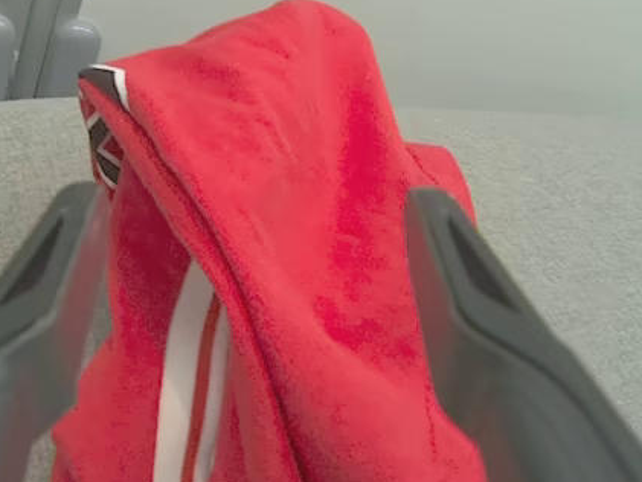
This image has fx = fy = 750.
ok so the point at (270,446) and the point at (32,266), which one is further away from the camera in this shot
the point at (270,446)

Work out whether the point at (298,183) or the point at (546,194) is the more distant one.
the point at (546,194)

i need the depth for the point at (9,183)
Give it in millimeters. Say it as you would aloud.
two hundred eighty-one millimetres

How far does the point at (32,266) sit from the point at (9,183), in millimeters? Say it as you would aloud.
two hundred twelve millimetres

What is the depth value of the point at (333,325), in millimeters? Say it as you would aloud.
one hundred eighty-seven millimetres

What depth does the camera see the point at (317,194) at, in millimeters? Say it as you would aloud.
two hundred three millimetres

Distance between the point at (298,183) and the point at (546,194) please
Give it in millimeters. Say it as you would aloud.
two hundred sixty-two millimetres

